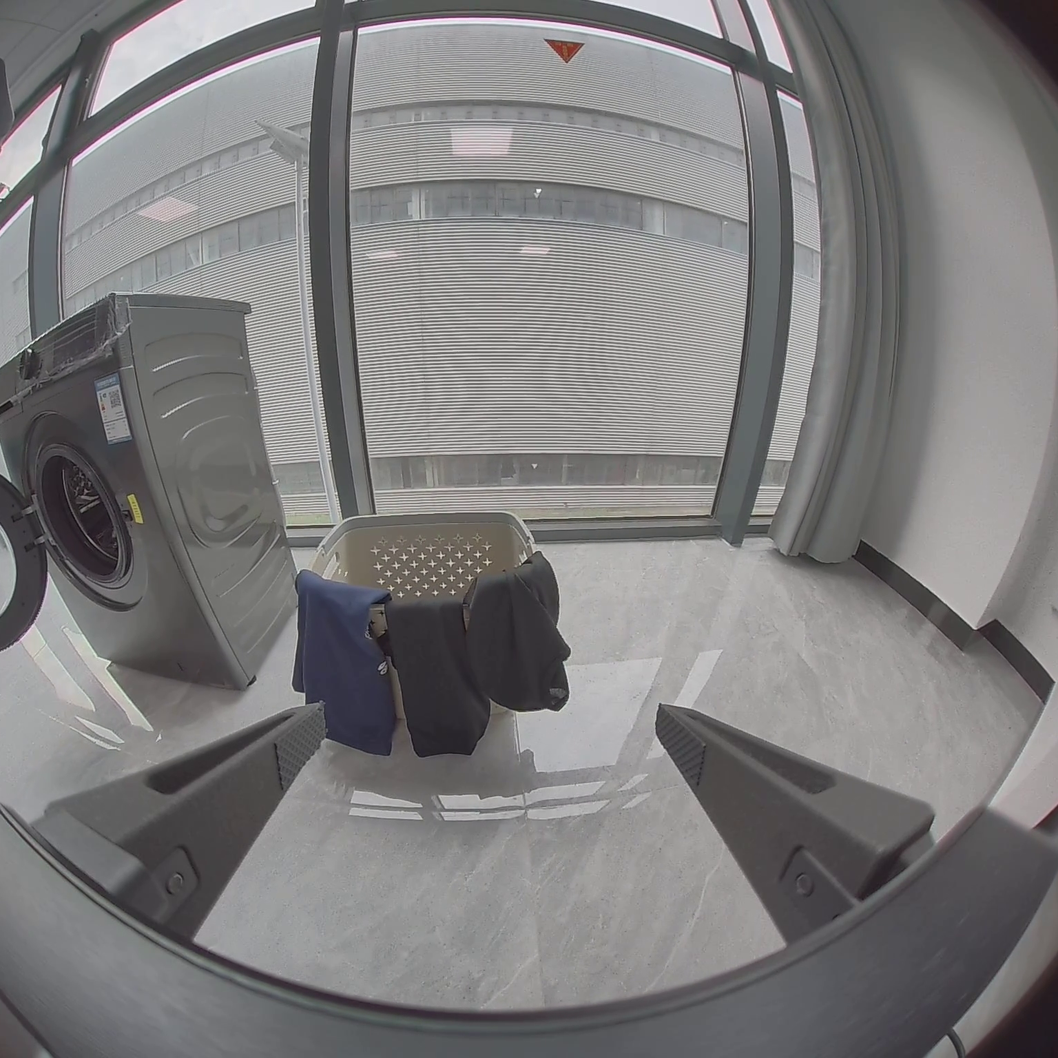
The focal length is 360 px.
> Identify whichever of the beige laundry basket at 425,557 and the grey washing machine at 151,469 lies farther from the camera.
beige laundry basket
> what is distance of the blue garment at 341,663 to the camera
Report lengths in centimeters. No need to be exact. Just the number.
50
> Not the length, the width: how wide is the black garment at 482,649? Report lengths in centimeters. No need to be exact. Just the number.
14
